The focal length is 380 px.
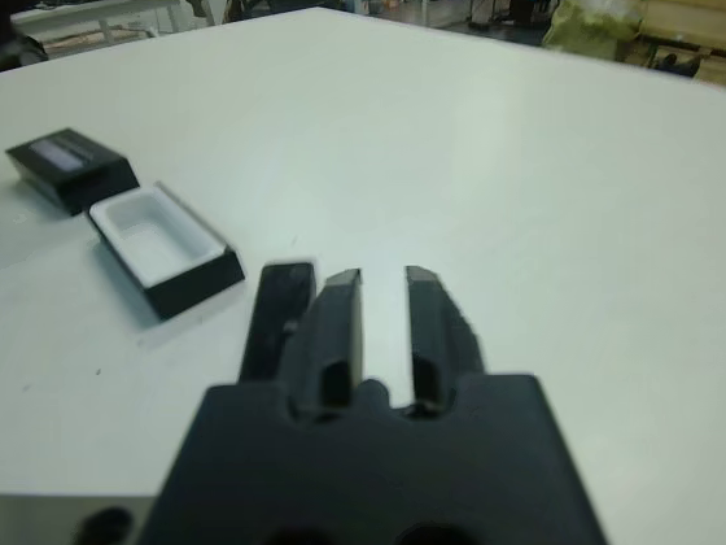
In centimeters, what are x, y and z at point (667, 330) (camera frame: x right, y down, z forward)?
(14.1, 2.7, 17.0)

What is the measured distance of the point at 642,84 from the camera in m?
0.416

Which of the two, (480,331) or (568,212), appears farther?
(568,212)

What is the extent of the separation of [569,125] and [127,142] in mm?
412

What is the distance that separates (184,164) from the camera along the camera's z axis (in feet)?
1.111

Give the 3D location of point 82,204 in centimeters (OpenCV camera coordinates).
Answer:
(-20.0, -4.8, 28.5)

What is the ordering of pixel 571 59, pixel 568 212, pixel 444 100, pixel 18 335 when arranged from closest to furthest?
pixel 18 335 < pixel 568 212 < pixel 444 100 < pixel 571 59

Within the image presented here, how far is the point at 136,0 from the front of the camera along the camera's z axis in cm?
132.7

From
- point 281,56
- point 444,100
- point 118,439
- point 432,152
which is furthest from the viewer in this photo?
point 281,56

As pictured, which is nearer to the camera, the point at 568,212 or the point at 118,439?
the point at 118,439

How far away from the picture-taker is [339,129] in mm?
374

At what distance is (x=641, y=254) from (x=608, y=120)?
0.204 m

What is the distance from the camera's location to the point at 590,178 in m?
0.276

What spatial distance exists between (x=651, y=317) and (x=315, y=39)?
2.182ft

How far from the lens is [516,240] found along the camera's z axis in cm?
22.9

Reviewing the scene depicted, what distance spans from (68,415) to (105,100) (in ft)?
1.498

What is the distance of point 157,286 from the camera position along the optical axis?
0.188 metres

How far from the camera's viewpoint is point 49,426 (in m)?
0.158

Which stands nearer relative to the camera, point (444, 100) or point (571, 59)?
point (444, 100)

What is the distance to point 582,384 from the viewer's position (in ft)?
0.502

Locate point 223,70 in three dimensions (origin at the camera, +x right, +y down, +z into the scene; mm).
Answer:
(-189, -274, 548)

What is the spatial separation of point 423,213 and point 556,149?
14.4cm

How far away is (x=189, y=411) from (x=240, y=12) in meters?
2.576
